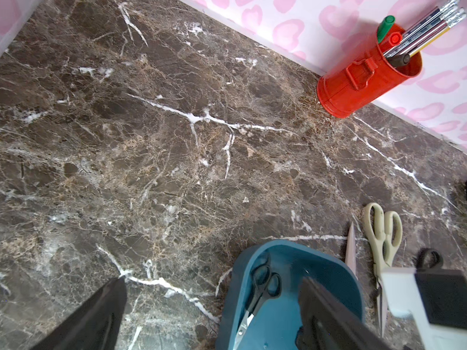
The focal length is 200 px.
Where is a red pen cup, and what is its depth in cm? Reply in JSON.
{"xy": [364, 75], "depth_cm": 30.9}
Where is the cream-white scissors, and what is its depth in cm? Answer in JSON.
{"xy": [383, 240], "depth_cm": 34.1}
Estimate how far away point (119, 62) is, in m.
0.30
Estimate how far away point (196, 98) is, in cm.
31.9
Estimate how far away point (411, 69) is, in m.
0.30
